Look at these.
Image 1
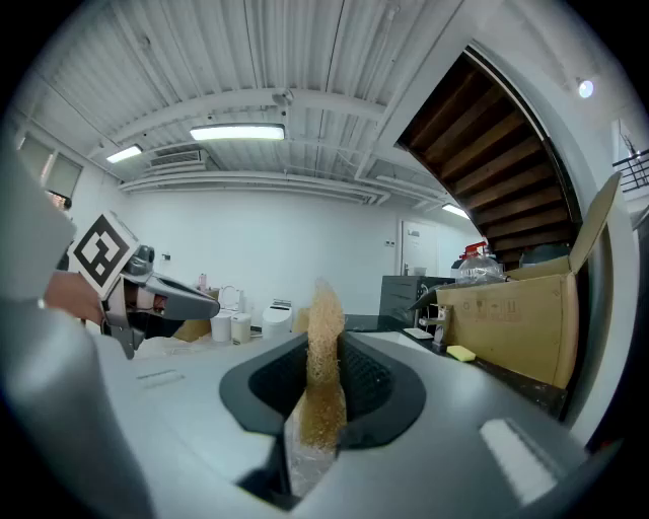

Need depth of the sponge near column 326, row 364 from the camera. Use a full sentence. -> The sponge near column 326, row 364 is at a depth of 9 centimeters.
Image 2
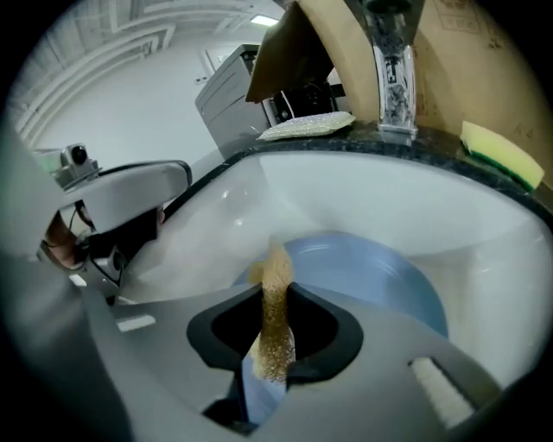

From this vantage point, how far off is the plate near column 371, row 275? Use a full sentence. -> The distance from the camera to the plate near column 371, row 275 comes out to 15 centimeters.
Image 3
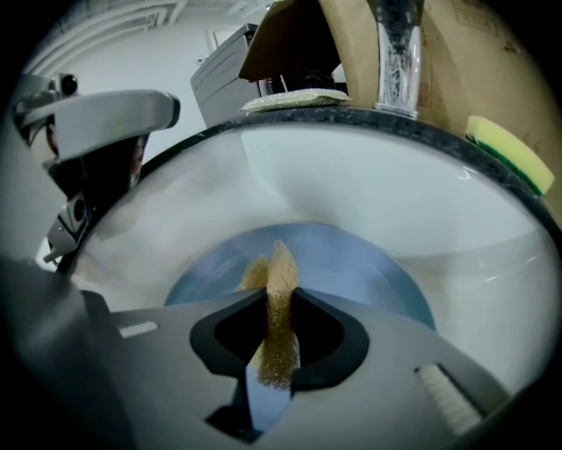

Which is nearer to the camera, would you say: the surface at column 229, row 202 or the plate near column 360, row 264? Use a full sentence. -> Comparing the surface at column 229, row 202 and the plate near column 360, row 264, the smaller distance from the camera belongs to the plate near column 360, row 264.
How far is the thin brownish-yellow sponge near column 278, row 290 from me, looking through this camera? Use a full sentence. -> Looking through the camera, the thin brownish-yellow sponge near column 278, row 290 is about 10 centimeters away.
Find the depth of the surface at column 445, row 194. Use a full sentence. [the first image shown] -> The estimated depth of the surface at column 445, row 194 from the camera is 242 centimeters.
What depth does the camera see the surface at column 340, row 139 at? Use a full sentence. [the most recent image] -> In camera coordinates, the surface at column 340, row 139 has a depth of 11 centimeters.
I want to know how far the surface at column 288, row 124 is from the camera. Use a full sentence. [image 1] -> Along the camera's viewing axis, the surface at column 288, row 124 is 146 centimeters out.
